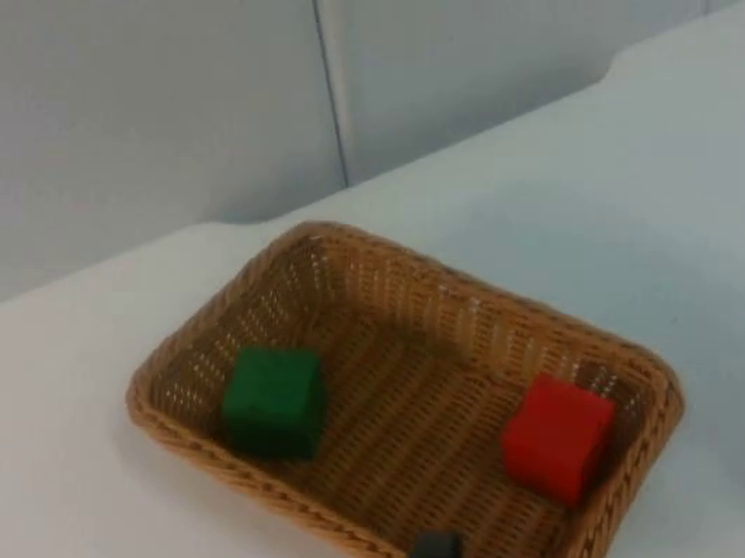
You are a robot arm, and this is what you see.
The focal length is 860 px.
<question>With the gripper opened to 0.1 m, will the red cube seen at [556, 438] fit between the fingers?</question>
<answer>Yes</answer>
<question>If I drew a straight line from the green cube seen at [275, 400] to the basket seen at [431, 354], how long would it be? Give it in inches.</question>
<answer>Looks like 4.9 in.</answer>
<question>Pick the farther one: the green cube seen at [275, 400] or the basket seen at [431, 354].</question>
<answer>The basket is further away.</answer>
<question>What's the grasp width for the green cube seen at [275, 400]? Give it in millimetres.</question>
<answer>roughly 65 mm</answer>
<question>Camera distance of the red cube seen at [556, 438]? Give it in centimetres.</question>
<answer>Looks like 47.8 cm.</answer>
